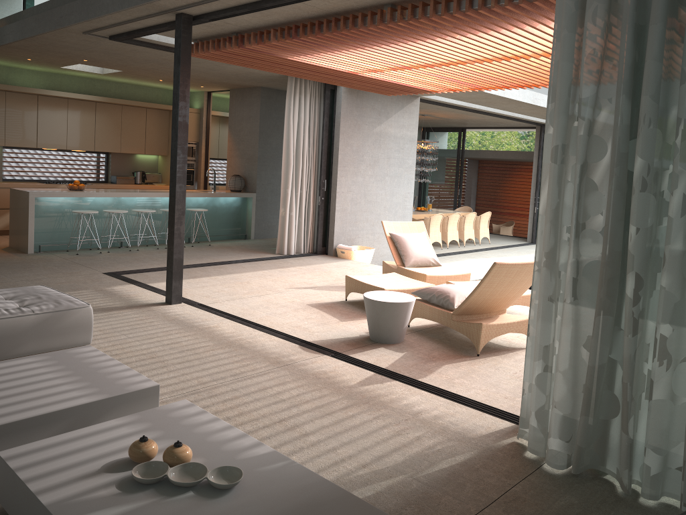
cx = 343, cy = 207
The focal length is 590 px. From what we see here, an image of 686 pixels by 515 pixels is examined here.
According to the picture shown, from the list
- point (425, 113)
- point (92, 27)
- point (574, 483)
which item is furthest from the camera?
point (425, 113)

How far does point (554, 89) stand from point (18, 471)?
3.10m

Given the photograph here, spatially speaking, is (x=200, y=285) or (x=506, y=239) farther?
(x=506, y=239)

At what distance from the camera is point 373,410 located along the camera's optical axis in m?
3.74

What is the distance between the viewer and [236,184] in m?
11.5

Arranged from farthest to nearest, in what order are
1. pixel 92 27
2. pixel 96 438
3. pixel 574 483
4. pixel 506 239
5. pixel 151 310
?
1. pixel 506 239
2. pixel 92 27
3. pixel 151 310
4. pixel 574 483
5. pixel 96 438

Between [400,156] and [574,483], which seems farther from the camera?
[400,156]

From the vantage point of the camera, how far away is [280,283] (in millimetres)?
7552

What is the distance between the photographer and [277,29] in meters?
6.38

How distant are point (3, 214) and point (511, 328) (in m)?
8.88

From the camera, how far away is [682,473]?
272 cm

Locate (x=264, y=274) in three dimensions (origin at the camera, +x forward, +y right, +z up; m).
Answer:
(8.12, -1.07, -0.92)

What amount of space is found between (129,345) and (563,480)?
332 cm

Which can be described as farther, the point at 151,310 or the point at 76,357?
the point at 151,310

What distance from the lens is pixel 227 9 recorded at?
5617mm

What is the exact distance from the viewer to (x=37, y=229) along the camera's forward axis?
8.78 meters

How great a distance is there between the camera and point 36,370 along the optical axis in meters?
3.42

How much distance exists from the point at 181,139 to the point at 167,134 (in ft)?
22.6

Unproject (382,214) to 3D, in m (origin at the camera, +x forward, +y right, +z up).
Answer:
(10.97, 0.74, -0.12)

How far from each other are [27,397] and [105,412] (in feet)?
1.28

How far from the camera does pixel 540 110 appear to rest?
12828 millimetres

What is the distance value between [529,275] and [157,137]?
926cm

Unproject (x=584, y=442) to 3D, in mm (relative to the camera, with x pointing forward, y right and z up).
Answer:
(3015, 1230, -1196)
